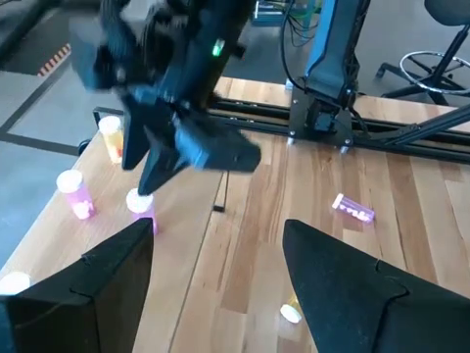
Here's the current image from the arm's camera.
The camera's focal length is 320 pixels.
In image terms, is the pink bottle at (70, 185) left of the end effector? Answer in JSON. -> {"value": true}
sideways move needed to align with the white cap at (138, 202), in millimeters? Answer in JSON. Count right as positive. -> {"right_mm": -67}
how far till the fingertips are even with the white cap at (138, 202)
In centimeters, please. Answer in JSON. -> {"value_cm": 18.7}
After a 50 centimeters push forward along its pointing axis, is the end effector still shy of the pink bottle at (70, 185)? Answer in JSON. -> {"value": false}
